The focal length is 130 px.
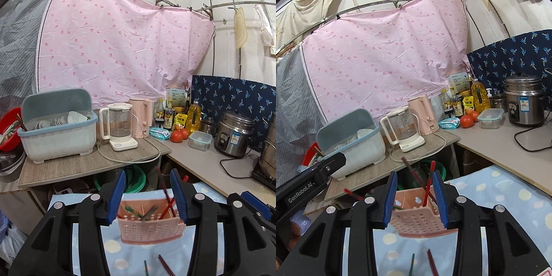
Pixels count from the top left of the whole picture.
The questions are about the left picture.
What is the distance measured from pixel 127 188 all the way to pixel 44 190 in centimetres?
54.9

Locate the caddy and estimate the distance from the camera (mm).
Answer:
(150, 229), 250 mm

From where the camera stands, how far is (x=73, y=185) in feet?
2.415

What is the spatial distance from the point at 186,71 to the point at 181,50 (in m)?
0.216

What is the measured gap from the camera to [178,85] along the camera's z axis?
111.7cm

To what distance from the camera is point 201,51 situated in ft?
3.027

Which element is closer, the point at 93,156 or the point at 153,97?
the point at 93,156

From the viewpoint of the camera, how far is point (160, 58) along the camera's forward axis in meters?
0.907

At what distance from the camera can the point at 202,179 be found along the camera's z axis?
0.523 metres

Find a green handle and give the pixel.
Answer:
(133, 211)

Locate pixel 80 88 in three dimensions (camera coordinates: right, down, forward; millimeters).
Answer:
(-293, -245, 577)

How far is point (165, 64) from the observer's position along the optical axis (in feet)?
3.102

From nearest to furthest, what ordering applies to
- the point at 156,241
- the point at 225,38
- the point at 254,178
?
the point at 156,241 → the point at 254,178 → the point at 225,38

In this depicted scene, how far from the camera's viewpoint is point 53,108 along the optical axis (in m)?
0.626

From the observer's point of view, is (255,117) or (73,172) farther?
(255,117)

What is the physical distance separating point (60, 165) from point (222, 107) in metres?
1.200

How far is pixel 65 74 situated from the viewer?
24.10 inches

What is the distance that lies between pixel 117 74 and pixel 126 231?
2.729 ft

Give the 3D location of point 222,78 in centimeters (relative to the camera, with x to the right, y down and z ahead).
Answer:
(68.6, -49.2, 83.1)
